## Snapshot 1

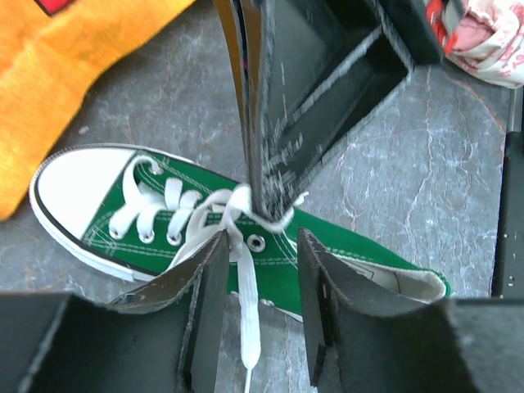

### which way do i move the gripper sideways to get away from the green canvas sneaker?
right

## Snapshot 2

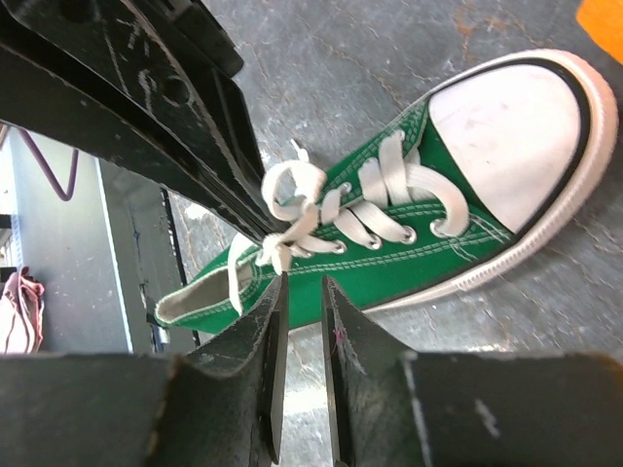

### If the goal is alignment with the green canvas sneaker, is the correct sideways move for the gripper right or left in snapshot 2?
right

